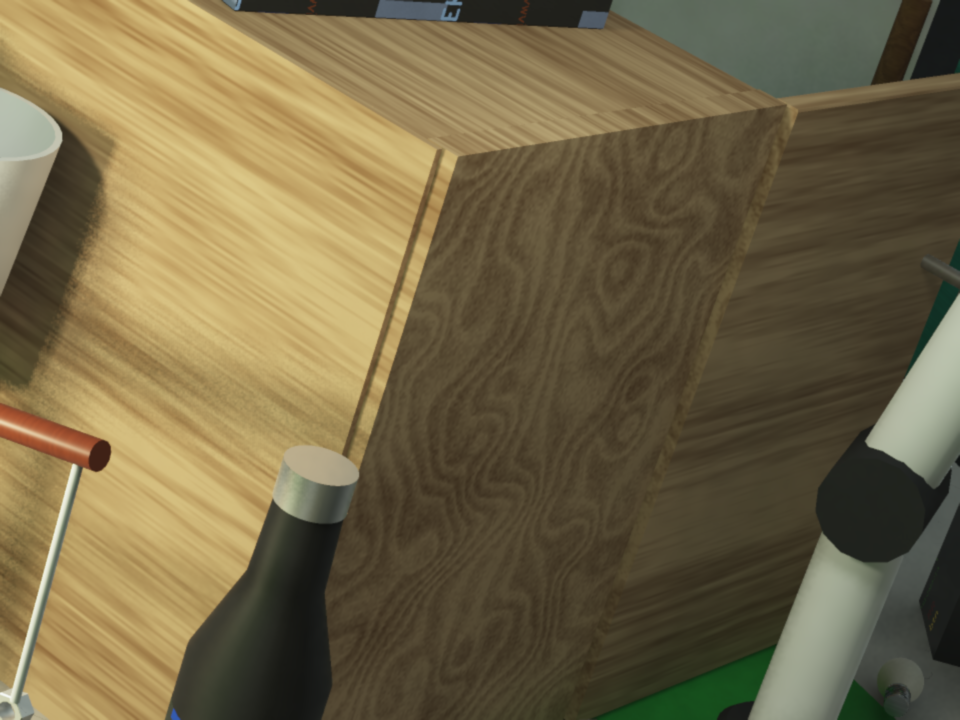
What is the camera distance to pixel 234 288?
46.94 inches

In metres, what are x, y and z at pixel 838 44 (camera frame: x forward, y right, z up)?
(2.777, 0.348, 0.307)

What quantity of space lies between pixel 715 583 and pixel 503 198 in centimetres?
38.7

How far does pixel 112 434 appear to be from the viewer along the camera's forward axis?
49.28 inches

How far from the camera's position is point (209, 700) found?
3.652 ft

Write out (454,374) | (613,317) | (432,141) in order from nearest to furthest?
(432,141) → (454,374) → (613,317)

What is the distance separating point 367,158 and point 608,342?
189 mm

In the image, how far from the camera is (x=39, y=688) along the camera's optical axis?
1.308 meters

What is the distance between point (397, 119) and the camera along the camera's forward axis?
1131 millimetres

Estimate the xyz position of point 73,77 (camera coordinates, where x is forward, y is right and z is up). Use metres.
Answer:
(1.232, -0.175, 0.122)

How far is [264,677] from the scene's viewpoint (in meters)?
1.107

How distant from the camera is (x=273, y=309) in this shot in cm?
118.0

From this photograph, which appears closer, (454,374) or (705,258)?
(454,374)

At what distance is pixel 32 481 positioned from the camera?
4.228 feet

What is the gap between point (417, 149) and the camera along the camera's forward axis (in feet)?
3.673

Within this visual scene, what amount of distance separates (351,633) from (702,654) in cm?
32.8

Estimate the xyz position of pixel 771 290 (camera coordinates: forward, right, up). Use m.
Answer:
(1.362, 0.139, 0.033)

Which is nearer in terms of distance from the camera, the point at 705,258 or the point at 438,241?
the point at 438,241

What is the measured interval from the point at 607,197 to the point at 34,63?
0.258 meters

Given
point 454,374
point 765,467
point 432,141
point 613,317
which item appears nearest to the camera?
point 432,141

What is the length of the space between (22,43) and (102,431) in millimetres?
173

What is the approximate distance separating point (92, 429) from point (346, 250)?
0.176 metres
